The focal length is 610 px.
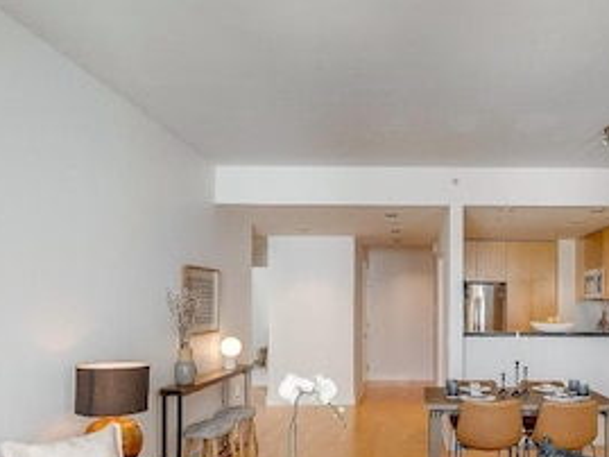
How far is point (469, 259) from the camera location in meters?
8.46

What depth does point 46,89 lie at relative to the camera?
3441 millimetres

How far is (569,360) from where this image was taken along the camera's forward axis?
209 inches

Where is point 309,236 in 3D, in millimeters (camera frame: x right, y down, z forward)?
(136, 146, 8439)

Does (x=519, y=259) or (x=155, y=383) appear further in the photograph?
(x=519, y=259)

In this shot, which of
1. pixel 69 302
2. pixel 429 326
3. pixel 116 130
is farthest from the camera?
pixel 429 326

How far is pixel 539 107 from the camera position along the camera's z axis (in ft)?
12.2

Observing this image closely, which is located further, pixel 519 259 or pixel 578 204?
pixel 519 259

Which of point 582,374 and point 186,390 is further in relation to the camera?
point 582,374

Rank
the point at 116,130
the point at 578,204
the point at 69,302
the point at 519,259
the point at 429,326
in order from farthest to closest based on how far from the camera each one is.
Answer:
the point at 429,326, the point at 519,259, the point at 578,204, the point at 116,130, the point at 69,302

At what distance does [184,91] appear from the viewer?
3.98 meters

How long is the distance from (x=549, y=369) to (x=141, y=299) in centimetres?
363

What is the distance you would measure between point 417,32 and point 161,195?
246cm

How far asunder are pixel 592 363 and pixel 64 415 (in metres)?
4.40

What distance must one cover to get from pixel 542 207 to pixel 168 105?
3.24m

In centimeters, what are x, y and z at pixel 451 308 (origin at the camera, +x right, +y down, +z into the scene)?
(138, 75, 543)

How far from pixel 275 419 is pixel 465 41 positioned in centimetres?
544

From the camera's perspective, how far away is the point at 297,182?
569 cm

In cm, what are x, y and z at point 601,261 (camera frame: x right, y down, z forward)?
(358, 38, 679)

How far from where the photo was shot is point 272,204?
19.0ft

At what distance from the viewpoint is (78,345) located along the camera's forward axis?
139 inches

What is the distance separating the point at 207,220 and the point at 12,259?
8.50 feet

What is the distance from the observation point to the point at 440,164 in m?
5.34
